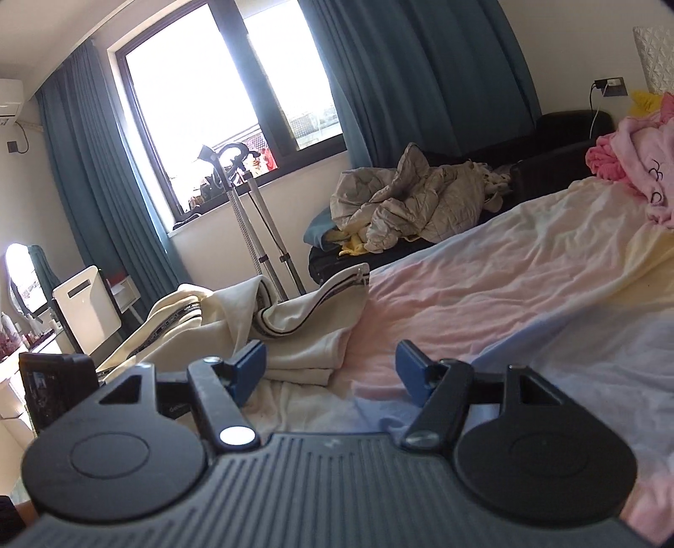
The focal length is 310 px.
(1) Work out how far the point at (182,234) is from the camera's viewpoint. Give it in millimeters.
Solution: around 1713 mm
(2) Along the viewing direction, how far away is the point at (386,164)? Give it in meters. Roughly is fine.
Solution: around 1.51 m
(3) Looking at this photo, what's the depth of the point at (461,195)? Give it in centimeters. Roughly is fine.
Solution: around 110 cm
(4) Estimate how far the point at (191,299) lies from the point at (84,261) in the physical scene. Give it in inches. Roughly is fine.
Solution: around 72 in
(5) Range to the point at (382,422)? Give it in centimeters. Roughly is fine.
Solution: around 29 cm
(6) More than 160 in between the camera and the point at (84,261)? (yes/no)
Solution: no
